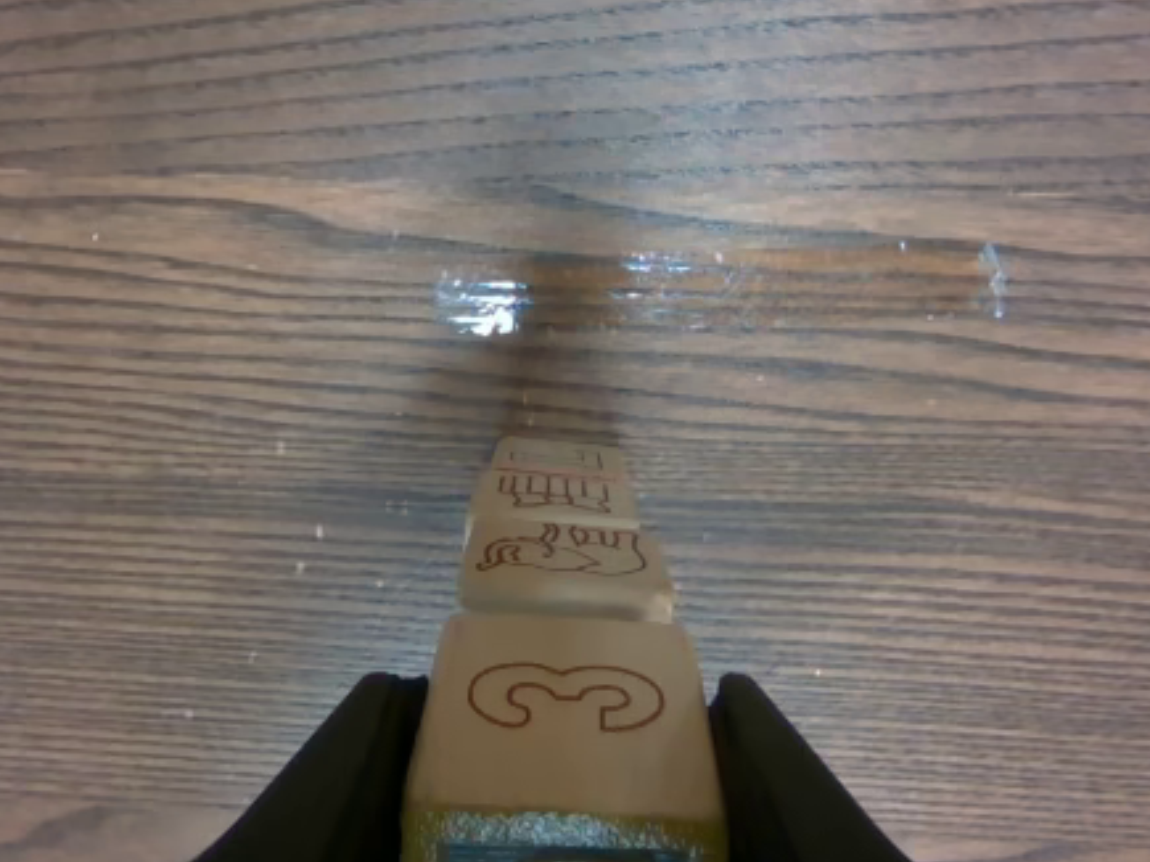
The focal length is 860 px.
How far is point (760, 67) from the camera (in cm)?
19.0
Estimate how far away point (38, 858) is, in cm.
23.2
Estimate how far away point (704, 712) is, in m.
0.087
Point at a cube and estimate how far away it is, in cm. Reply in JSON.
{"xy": [543, 567], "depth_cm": 12.4}
